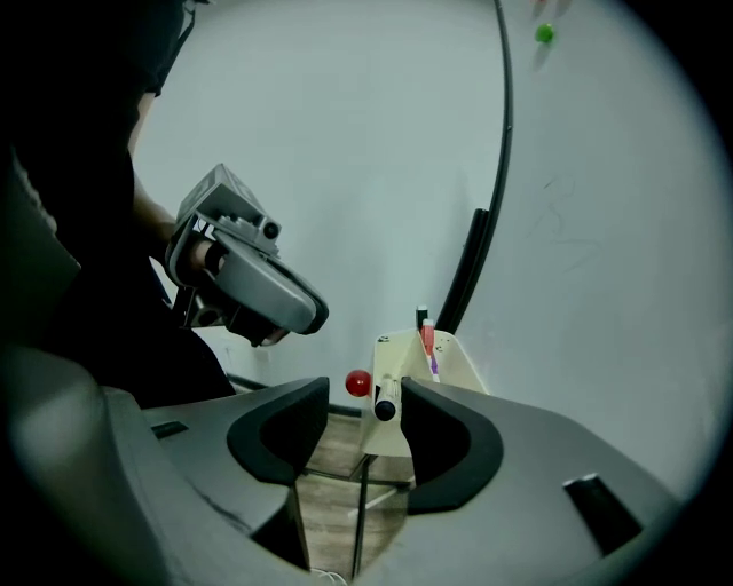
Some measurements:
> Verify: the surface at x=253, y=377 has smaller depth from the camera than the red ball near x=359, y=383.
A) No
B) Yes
A
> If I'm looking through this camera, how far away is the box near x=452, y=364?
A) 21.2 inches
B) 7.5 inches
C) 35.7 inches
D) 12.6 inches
B
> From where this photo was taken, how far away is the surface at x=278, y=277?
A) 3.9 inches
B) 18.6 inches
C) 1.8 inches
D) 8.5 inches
A
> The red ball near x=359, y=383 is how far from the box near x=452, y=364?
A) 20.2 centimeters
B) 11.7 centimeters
B
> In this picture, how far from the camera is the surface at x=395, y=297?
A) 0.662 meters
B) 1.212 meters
A
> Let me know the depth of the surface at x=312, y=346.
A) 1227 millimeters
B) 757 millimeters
B
